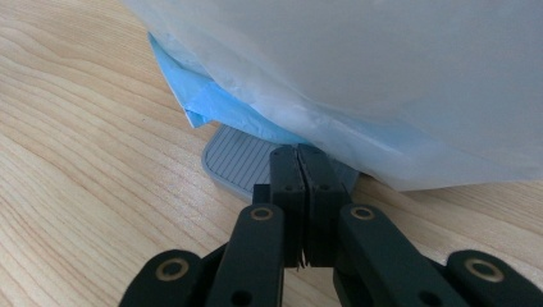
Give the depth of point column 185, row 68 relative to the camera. 11.1 cm
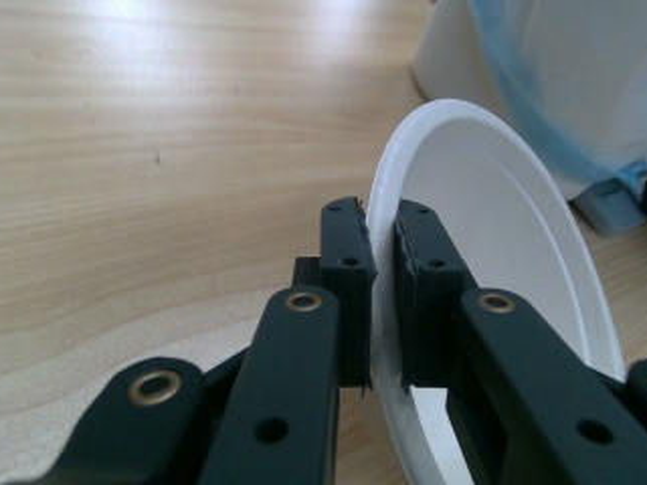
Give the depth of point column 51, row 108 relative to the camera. 21.6 cm
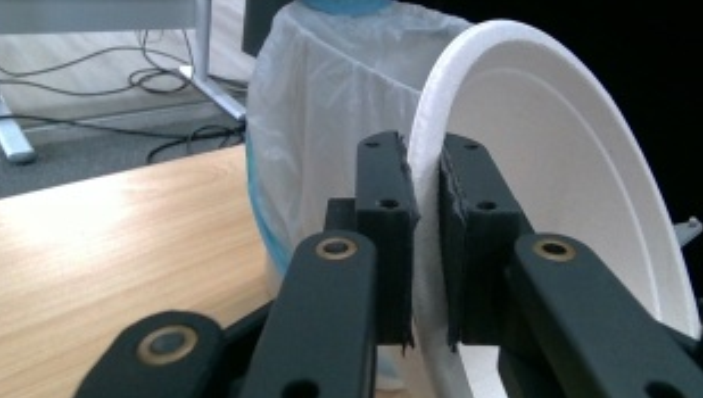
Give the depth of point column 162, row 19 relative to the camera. 198.9 cm
